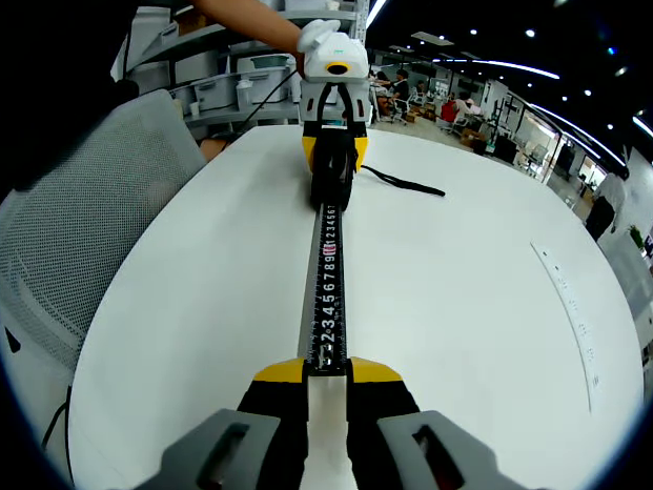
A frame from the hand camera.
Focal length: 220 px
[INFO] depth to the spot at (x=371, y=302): 17 centimeters
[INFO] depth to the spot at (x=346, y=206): 24 centimeters
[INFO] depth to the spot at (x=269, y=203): 27 centimeters
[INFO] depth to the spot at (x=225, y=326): 15 centimeters
